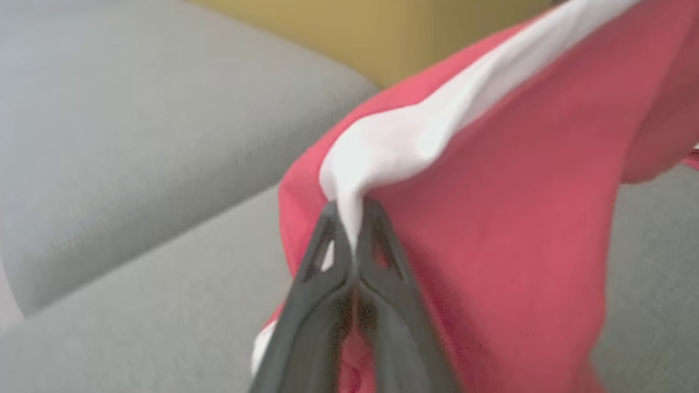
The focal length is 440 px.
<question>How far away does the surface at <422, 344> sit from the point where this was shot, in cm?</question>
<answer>Around 6.8 centimetres</answer>
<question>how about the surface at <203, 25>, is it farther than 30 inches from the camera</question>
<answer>Yep</answer>
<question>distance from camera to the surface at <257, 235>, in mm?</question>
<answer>Around 389 millimetres</answer>
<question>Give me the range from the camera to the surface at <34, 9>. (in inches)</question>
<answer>Around 54.6 inches</answer>
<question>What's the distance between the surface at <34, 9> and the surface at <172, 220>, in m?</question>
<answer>Around 1.337 metres</answer>
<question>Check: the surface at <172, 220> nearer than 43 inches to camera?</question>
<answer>Yep</answer>
